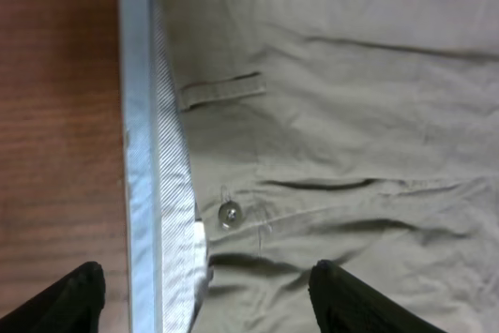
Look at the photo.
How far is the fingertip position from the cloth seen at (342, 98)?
6.8 in.
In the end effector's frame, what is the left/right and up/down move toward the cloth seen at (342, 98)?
Right: 3.7 in / up: 0.9 in.
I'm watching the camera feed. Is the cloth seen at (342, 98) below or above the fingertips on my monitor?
Above.
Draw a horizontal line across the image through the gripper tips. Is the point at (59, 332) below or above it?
Below.
